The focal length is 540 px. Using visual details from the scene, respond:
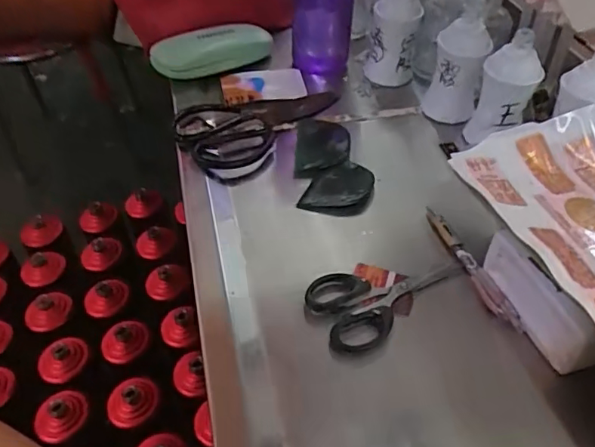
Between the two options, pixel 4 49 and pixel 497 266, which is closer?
pixel 497 266

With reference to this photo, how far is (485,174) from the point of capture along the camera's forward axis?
0.445 m

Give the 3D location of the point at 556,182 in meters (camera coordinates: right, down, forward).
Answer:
(0.221, -0.035, 0.460)

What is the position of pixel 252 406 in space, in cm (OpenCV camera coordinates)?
(-3.0, 12.4, 36.5)

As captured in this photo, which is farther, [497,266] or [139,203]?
[139,203]

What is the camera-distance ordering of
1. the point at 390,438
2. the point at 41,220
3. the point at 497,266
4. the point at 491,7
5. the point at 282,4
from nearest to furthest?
the point at 390,438 → the point at 497,266 → the point at 491,7 → the point at 282,4 → the point at 41,220

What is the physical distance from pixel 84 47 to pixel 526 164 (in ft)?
3.524

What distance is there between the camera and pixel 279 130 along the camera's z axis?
58.0 centimetres

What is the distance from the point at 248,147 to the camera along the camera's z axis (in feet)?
1.811

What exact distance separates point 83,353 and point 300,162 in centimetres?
53.8

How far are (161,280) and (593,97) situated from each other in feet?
2.324

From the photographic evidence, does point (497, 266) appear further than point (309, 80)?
No

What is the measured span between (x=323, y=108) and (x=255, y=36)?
0.139 m

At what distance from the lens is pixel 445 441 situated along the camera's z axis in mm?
354

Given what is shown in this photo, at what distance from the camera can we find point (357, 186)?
508mm

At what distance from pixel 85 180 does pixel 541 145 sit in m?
1.176

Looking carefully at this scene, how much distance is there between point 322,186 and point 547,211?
197 millimetres

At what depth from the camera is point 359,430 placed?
355 millimetres

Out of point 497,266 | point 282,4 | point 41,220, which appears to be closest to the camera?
point 497,266

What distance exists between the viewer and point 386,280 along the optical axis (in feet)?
1.439

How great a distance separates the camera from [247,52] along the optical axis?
646 millimetres

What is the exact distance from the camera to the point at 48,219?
1043mm

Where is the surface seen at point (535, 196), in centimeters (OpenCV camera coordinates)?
(19.4, -2.2, 44.2)
